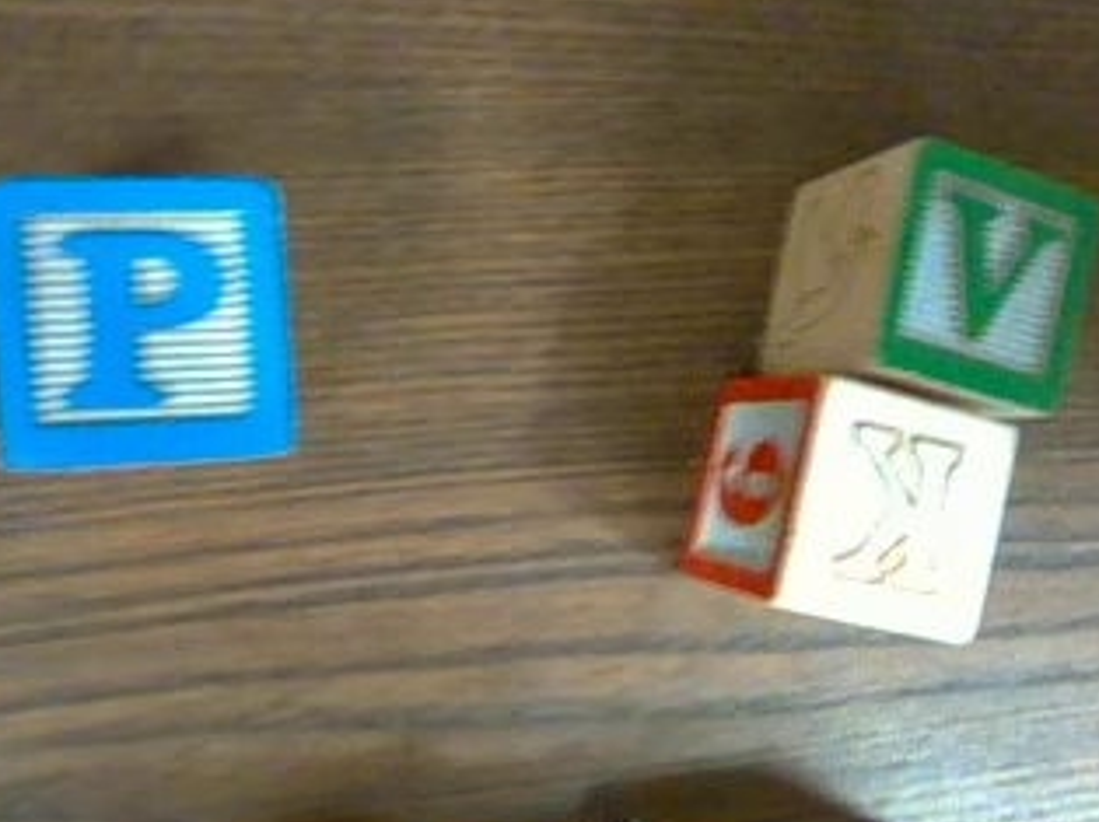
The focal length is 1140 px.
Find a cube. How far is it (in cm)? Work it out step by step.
Position in the image: (855, 473)
Edge pixels: (707, 469), (994, 535)
Size in pixels = sqrt((994 - 707)**2 + (535 - 469)**2) = 294 px
Real size ~ 4.0 cm
Distance from the camera = focal length * real size / size in pixels = 1140 * 4.0 / 294 = 15.5 cm
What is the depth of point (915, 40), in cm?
17.8
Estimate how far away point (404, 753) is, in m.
0.16
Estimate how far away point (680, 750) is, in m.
0.17
